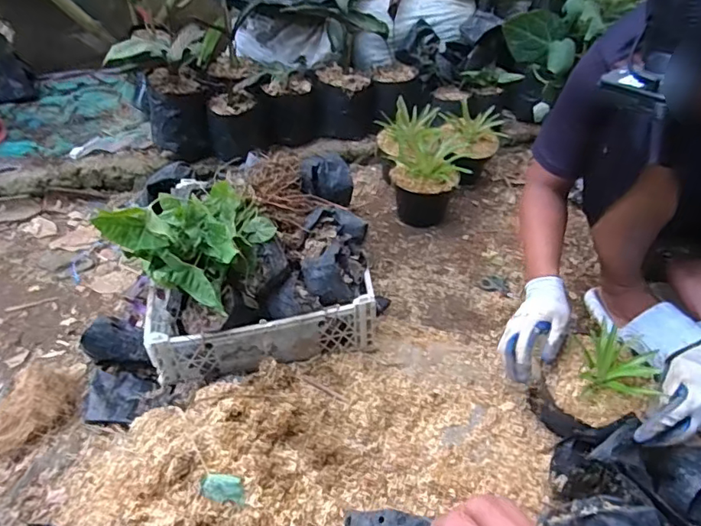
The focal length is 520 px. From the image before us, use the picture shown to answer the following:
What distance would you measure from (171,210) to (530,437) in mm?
699

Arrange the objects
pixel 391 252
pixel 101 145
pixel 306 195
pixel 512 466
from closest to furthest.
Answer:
pixel 512 466 → pixel 306 195 → pixel 391 252 → pixel 101 145

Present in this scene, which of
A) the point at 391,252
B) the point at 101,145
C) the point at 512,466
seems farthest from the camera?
the point at 101,145

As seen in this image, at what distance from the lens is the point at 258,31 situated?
1.555 metres

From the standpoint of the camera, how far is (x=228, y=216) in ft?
2.799

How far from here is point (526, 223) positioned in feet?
3.040

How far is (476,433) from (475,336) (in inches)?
9.07

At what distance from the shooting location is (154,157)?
1451 mm

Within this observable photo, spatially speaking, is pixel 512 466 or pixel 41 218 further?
pixel 41 218

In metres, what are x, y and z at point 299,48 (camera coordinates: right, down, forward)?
(-0.159, -0.667, 1.604)

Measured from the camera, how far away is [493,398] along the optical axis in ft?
2.914

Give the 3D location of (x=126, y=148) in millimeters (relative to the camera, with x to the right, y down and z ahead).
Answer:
(-635, -324, 1461)

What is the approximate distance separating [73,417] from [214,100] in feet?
2.925

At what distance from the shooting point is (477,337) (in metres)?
1.020

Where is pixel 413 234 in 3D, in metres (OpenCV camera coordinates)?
(0.161, -0.074, 1.324)

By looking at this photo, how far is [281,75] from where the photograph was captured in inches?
57.90

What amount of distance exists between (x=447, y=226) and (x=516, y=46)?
2.129ft

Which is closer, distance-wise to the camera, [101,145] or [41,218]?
[41,218]

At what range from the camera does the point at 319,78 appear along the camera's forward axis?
1458 millimetres

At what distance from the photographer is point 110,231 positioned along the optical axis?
0.834m

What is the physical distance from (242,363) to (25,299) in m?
0.566

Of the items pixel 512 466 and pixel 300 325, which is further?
pixel 300 325

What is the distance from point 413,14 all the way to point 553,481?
133.0 centimetres
